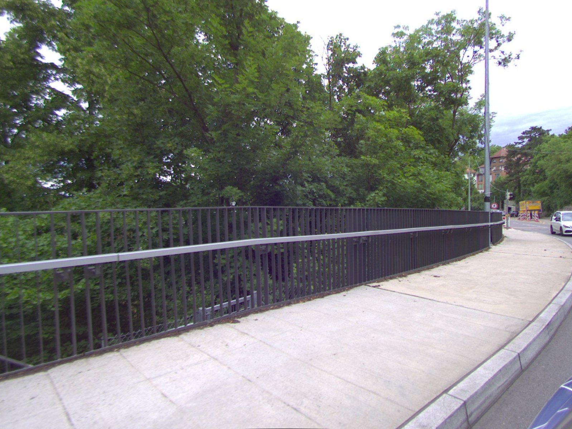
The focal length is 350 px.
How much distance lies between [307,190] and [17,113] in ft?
41.8

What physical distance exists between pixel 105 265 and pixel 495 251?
1144 centimetres

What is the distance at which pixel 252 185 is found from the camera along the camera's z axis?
25.2 feet

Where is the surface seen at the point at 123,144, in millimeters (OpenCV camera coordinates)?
(-3448, -1444, 7554)

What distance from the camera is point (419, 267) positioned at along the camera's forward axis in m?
7.73

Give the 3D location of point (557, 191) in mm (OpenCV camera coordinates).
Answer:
(51212, -4194, 66558)

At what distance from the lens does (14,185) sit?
42.0ft

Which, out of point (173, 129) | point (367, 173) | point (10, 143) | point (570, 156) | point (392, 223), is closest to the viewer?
point (392, 223)

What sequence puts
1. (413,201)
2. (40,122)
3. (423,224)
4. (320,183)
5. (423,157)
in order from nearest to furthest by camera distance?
(423,224) → (320,183) → (413,201) → (423,157) → (40,122)

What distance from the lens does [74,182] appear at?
13.9m

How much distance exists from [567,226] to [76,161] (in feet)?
91.8

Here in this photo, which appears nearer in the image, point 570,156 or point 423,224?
point 423,224

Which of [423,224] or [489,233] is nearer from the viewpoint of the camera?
[423,224]

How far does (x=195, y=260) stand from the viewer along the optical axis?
885 centimetres

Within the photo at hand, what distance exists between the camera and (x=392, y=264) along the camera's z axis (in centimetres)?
693

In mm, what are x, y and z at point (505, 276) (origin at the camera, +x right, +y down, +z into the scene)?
(4413, 1197, 7117)

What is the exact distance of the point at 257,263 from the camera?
8.22 m

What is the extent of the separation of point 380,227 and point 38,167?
12828 mm

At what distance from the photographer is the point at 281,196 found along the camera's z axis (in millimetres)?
9517

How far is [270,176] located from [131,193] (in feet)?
9.81

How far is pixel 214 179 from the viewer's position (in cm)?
766

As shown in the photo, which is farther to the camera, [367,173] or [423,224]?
[367,173]

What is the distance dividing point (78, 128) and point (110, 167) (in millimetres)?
1905
